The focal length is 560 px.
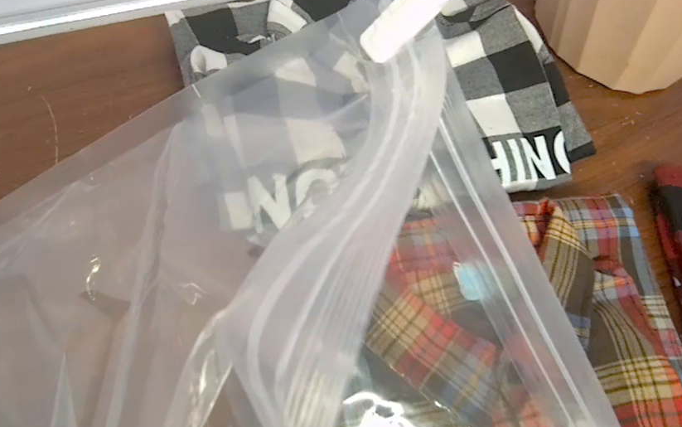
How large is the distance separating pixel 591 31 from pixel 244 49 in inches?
12.01

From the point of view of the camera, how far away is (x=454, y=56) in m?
0.463

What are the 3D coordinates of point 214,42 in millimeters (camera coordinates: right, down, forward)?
(-100, -124, 415)

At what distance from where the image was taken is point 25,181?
37.7cm

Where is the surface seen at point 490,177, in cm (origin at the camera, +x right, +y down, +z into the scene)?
(10.6, -2.7, 41.8)

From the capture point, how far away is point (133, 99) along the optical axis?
421 millimetres

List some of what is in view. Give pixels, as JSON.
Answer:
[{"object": "slick zip strip", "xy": [326, 282]}]

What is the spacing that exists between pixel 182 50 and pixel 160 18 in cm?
7.7

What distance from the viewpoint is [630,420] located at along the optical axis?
38.2 centimetres

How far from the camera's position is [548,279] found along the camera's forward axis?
1.331 feet

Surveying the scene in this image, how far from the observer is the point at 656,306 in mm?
430

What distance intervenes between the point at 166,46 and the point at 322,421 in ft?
1.375

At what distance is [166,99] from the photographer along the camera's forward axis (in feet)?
1.376

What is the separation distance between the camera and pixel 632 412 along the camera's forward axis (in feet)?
1.262

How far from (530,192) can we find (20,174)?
1.290ft
